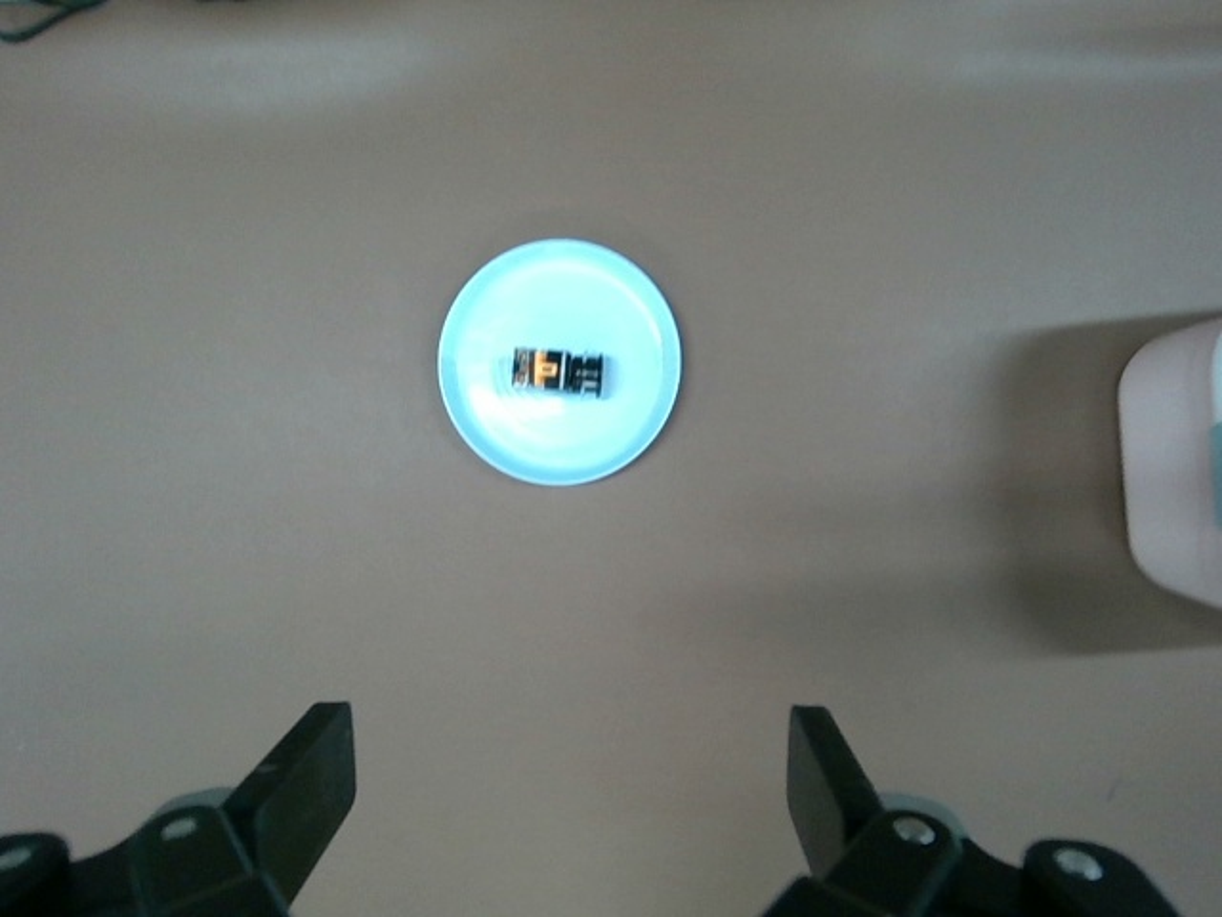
(1) Looking at the light blue plate, how wide is it?
[1] 33.3 centimetres [2] 18.8 centimetres
Solution: 2
(2) Guess how far the orange switch is from the lens.
[1] 54.5 centimetres [2] 91.5 centimetres
Solution: 1
